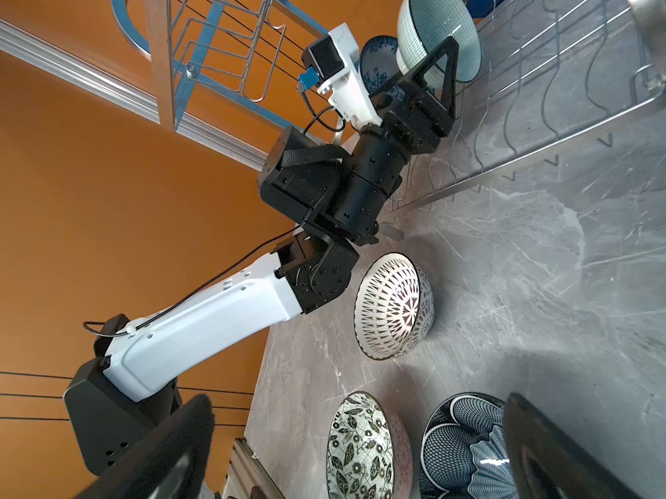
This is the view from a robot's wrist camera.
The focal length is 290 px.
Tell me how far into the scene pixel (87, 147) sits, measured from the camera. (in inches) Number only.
29.4
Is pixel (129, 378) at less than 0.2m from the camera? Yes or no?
no
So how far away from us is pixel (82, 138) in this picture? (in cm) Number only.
74.6
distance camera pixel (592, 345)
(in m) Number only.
0.199
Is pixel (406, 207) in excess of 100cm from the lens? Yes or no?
no
